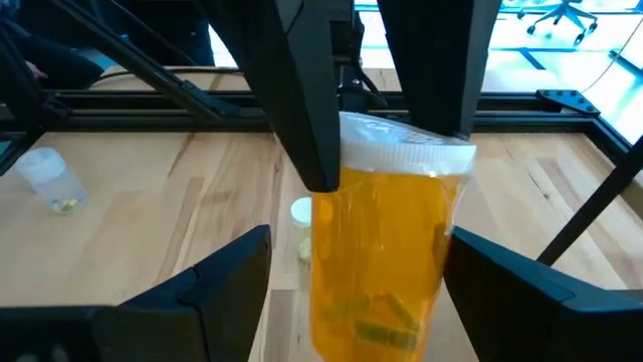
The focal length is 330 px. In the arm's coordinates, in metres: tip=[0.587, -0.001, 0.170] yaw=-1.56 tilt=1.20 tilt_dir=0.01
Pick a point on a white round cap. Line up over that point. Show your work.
White round cap: at (387, 146)
Going straight down, the gripper lands at: (359, 238)
Error right in the image ≈ 0.002 m
Error up in the image ≈ -0.005 m, ignoring height (the point only appears above the landing spot because of the viewpoint)
Image right, in the arm's axes = (cos(yaw), sin(yaw)) = (cos(-1.56), sin(-1.56)) = (0.011, -1.000)
Image up, in the arm's axes = (-sin(yaw), cos(yaw)) = (1.000, 0.011)
Move = error right * image right + error up * image up = 0.002 * (0.011, -1.000) + (-0.005) * (1.000, 0.011) = (-0.005, -0.002) m
Target = tip + move = (0.587, -0.001) + (-0.005, -0.002) = (0.582, -0.003) m
Distance to move = sqrt((-0.005)^2 + (-0.002)^2) = 0.005 m
Lined up to begin with (within 0.02 m)? 0.005 < 0.02, so yes
